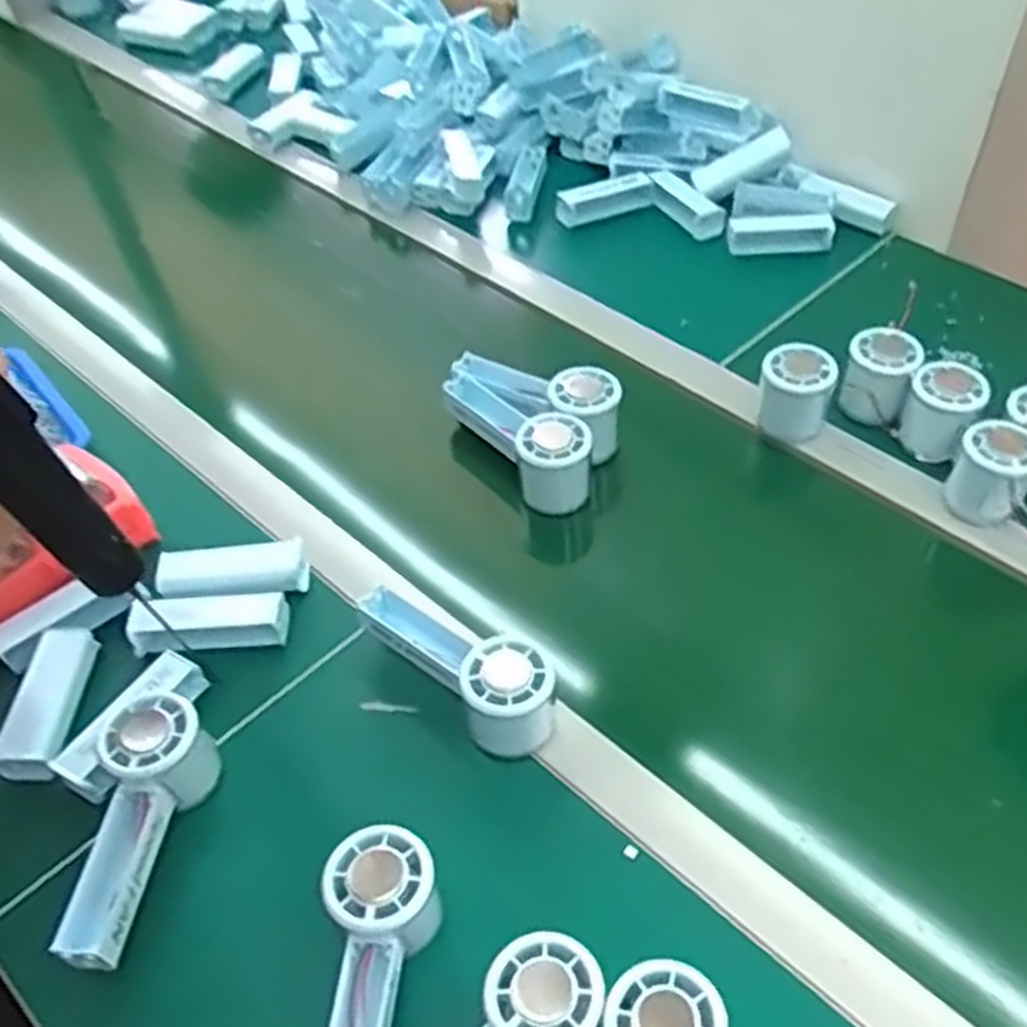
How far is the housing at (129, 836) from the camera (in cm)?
53.4
